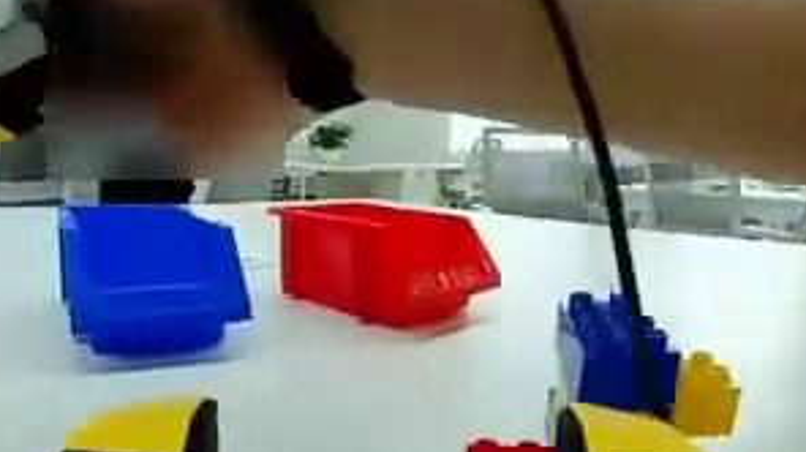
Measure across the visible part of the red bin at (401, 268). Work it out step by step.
True size ≈ 18.9 cm
Opposite edges: (281, 249), (499, 282)
Apparent size = sqrt((499 - 281)^2 + (282 - 249)^2) = 220 px
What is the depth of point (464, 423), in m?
0.262
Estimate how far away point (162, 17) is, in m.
0.197
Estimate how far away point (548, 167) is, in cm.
236.1
